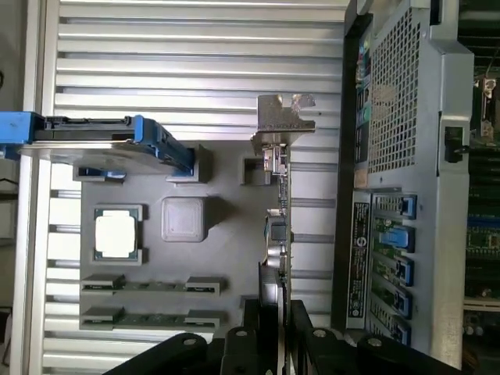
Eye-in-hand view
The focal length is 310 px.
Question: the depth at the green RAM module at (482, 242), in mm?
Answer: 307

